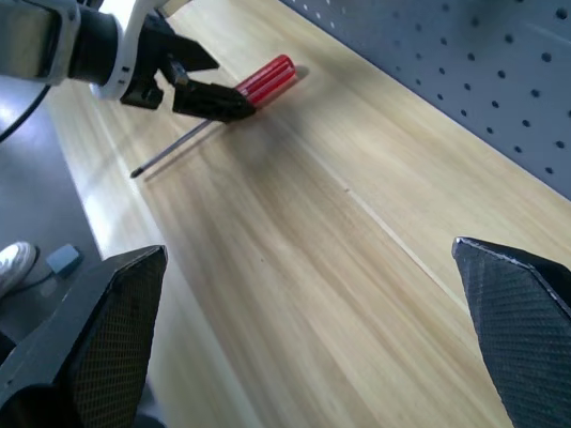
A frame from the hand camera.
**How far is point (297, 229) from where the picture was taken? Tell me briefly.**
297 mm, roughly.

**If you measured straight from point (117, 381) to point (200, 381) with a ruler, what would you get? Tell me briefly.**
Close to 197 mm.

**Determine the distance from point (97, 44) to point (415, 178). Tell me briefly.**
Around 236 mm, point to point.

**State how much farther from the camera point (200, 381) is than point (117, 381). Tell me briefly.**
Just about 181 mm.

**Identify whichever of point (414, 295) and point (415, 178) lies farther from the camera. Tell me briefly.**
It would be point (415, 178).

